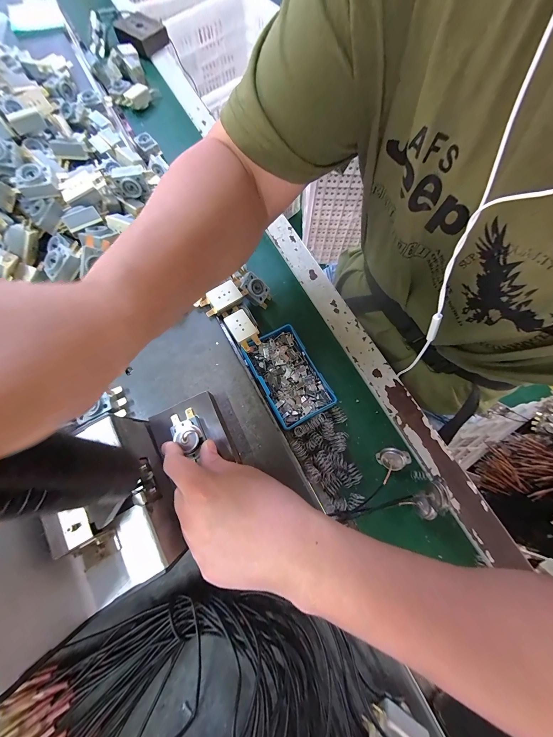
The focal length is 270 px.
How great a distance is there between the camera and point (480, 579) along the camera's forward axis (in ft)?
0.542

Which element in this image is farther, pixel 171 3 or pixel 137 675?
pixel 171 3

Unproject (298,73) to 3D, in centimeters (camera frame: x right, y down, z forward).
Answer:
(1.5, -19.7, 17.8)

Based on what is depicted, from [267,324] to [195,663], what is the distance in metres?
0.354

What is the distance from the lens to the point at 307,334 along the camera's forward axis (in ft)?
1.172

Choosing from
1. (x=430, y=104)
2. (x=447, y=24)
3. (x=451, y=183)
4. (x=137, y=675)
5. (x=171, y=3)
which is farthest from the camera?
(x=171, y=3)

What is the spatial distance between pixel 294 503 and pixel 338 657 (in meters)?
0.179

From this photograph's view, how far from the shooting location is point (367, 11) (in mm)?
152

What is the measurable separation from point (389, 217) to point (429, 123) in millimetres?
88

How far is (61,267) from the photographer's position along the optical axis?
0.295m

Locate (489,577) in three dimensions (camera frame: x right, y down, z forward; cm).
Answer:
(13.4, 13.1, 16.7)

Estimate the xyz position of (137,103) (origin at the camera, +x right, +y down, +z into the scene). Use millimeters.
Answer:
(-243, -465, 469)

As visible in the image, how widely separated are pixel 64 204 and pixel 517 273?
458 mm

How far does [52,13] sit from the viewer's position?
0.514 meters

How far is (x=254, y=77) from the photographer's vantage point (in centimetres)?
19.1

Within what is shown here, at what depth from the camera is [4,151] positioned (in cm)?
30.4

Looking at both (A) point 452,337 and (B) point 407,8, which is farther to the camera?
(A) point 452,337

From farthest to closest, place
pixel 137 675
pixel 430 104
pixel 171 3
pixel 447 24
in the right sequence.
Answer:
pixel 171 3
pixel 137 675
pixel 430 104
pixel 447 24

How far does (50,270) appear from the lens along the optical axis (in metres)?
0.297

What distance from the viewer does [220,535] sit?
6.82 inches

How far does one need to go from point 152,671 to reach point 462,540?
12.48 inches

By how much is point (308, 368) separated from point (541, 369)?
0.206m

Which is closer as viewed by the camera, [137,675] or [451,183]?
[451,183]
